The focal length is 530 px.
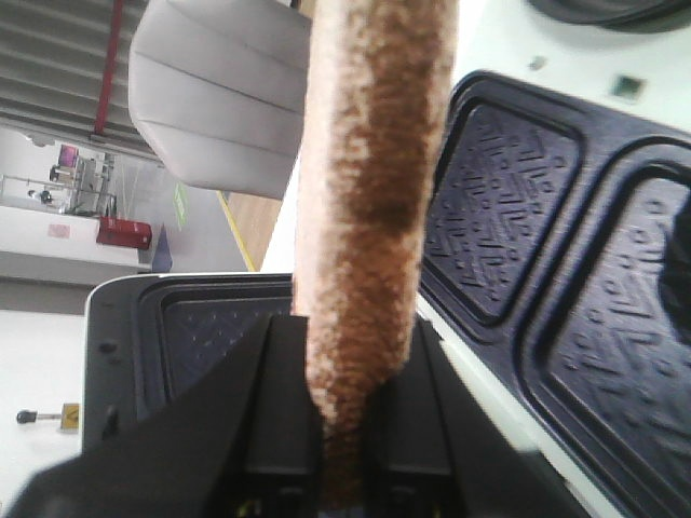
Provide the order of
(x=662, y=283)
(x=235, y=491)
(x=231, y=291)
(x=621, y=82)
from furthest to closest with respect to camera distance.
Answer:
(x=231, y=291)
(x=621, y=82)
(x=662, y=283)
(x=235, y=491)

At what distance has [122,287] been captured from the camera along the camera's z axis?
0.983 ft

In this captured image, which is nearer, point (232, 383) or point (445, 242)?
point (232, 383)

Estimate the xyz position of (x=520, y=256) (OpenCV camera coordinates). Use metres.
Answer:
(0.089, 0.011, 0.272)

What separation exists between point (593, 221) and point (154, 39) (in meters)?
1.273

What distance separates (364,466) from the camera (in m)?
0.083

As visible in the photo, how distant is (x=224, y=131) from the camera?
1363 millimetres

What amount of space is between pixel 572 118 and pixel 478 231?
79mm

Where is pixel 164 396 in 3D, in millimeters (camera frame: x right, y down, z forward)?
(-81, 72, 239)

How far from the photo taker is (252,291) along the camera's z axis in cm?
32.9

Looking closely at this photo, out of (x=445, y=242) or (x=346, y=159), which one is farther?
(x=445, y=242)

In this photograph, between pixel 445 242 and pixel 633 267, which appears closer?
pixel 633 267

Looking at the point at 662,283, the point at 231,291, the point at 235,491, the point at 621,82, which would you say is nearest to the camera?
the point at 235,491

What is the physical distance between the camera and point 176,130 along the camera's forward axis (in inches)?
52.04

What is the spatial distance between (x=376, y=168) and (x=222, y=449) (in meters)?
0.042

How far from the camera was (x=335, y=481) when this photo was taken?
91mm

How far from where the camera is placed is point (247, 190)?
136.7 cm

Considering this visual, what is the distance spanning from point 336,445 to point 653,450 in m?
0.169

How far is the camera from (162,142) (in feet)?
4.251

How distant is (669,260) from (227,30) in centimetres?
119.9

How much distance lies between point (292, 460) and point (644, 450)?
0.185 m

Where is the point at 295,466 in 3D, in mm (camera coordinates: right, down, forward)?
(-7, 32, 74)

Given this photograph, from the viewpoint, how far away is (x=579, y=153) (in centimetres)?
25.0
